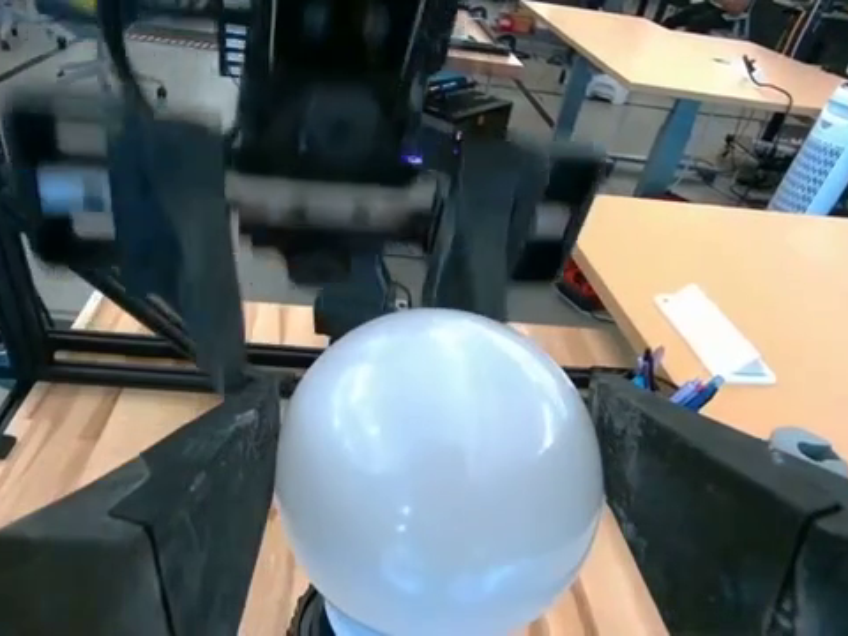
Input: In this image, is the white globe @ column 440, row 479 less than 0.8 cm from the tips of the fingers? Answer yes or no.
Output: No.
